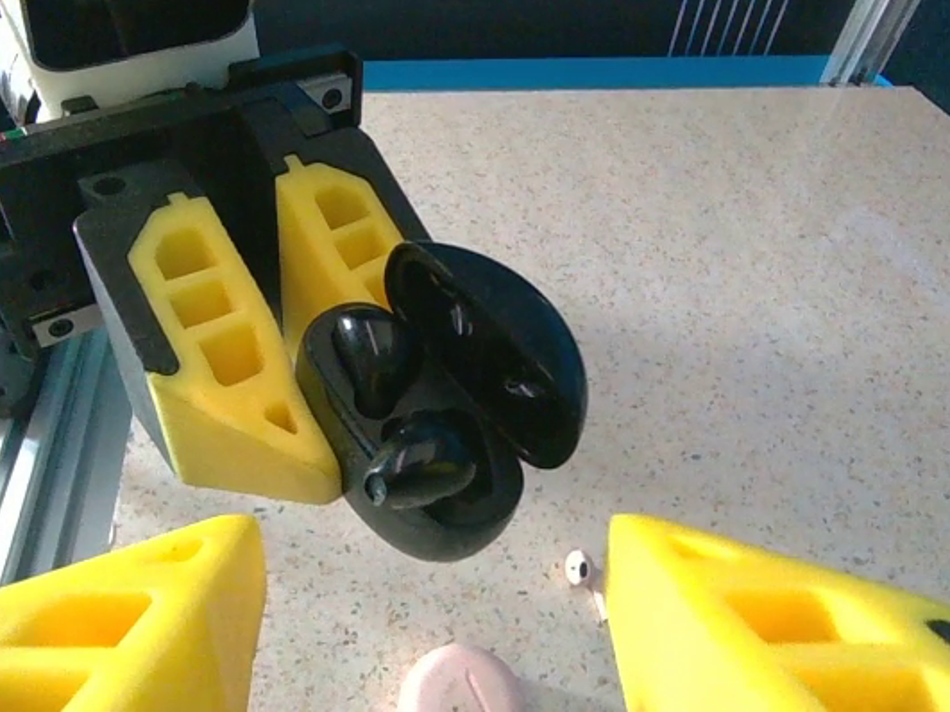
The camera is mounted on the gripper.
To swap the places of the black earbud at column 378, row 349 and the whitish earbud at column 582, row 569, which way in the image must the black earbud at column 378, row 349 move, right or left?
A: right B: left
A
Would the black earbud at column 378, row 349 need a longer hook than the whitish earbud at column 582, row 569 to pull it in to the camera?
A: no B: yes
A
Taking the whitish earbud at column 582, row 569 as zero, is the gripper's sideways error toward the camera's right or left?
A: left B: right
A
